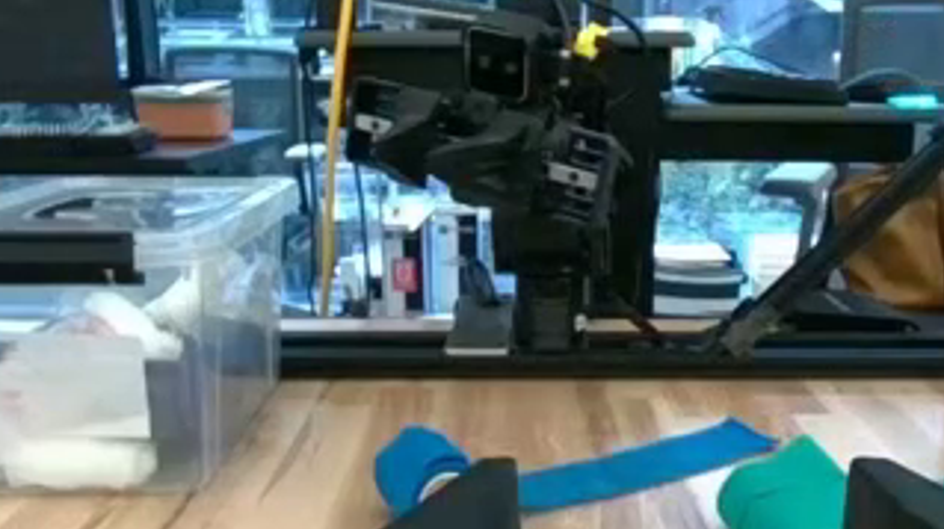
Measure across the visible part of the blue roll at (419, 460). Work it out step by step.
True size ≈ 4.6 cm
Edge pixels: (379, 491), (445, 441)
Size in pixels = sqrt((445 - 379)^2 + (491 - 441)^2) = 83 px
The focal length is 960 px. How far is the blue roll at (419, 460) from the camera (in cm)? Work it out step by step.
Distance = focal length * true size / size in pixels = 960 * 4.6 / 83 = 53.2 cm
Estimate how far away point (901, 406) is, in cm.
76.2
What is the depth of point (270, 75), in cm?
317.6
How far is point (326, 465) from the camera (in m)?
0.613
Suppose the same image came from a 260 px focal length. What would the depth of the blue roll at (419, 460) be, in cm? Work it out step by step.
Distance = focal length * true size / size in pixels = 260 * 4.6 / 83 = 14.4 cm
